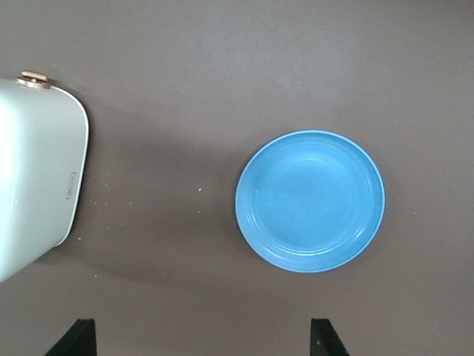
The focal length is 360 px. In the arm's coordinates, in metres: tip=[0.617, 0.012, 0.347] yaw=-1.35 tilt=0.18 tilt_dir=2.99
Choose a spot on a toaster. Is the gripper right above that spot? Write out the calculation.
Toaster: at (18, 185)
Spot straight below the gripper: (236, 168)
Error right in the picture ≈ -0.214 m
Error up in the picture ≈ 0.017 m, ignoring height (the point only appears below the landing spot because of the viewpoint)
Picture right, in the arm's axes = (cos(yaw), sin(yaw)) = (cos(-1.35), sin(-1.35)) = (0.219, -0.976)
Picture up, in the arm's axes = (-sin(yaw), cos(yaw)) = (0.976, 0.219)
Move = error right × picture right + error up × picture up = -0.214 × (0.219, -0.976) + 0.017 × (0.976, 0.219) = (-0.030, 0.213) m
Goal = tip + move = (0.617, 0.012) + (-0.030, 0.213) = (0.587, 0.225) m
Length of the move = √((-0.030)² + 0.213²) = 0.215 m
Lined up (within 0.02 m)? 0.215 ≥ 0.02, so no
